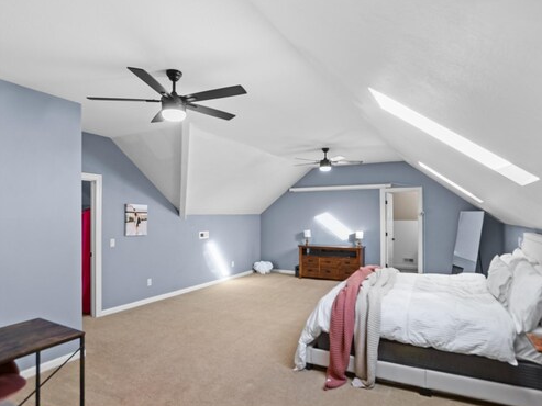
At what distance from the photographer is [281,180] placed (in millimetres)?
7187

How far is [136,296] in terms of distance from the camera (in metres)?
5.11

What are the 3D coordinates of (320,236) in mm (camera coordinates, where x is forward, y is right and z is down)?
(7501, 1171, 799)

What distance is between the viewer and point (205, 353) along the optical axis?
335 centimetres

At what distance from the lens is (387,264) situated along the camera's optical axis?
6795mm

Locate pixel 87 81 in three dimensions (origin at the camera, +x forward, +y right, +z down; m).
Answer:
(2.89, -1.61, -1.06)

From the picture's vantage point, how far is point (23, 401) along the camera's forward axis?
239cm

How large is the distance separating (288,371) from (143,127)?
3499 mm

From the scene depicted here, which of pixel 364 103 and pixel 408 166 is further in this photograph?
pixel 408 166

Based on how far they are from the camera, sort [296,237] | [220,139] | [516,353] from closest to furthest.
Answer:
[516,353]
[220,139]
[296,237]

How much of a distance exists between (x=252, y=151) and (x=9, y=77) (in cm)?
328

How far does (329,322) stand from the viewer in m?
2.95

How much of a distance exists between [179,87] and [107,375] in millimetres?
2745

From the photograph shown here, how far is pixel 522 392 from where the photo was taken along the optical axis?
7.43 feet

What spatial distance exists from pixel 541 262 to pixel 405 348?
1740 millimetres

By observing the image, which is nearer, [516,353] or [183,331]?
[516,353]

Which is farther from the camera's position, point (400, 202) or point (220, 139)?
point (400, 202)

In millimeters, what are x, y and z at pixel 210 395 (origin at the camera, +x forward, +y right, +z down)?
(2572, -491, 1574)

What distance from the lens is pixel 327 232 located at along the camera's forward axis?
7.43 metres

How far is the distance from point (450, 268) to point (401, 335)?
14.0ft

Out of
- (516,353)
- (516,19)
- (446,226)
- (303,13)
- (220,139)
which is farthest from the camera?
(446,226)

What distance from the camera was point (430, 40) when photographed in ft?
3.60

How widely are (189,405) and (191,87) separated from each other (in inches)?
107
